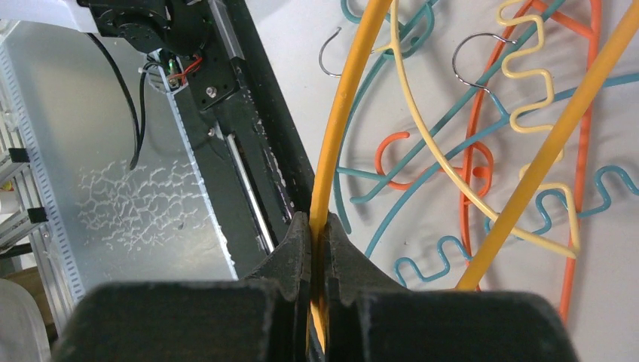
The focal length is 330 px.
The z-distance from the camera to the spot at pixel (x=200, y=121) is 44.8 centimeters.
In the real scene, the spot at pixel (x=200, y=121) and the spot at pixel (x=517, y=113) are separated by 37.8 centimeters, point to point.
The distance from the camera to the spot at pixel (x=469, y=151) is 30.7 centimeters.
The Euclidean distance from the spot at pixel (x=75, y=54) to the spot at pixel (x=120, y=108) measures 14.8 centimeters.
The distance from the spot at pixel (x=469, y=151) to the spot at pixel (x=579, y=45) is 12.7 centimeters.
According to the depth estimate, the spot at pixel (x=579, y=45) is 28.1 centimeters from the camera.
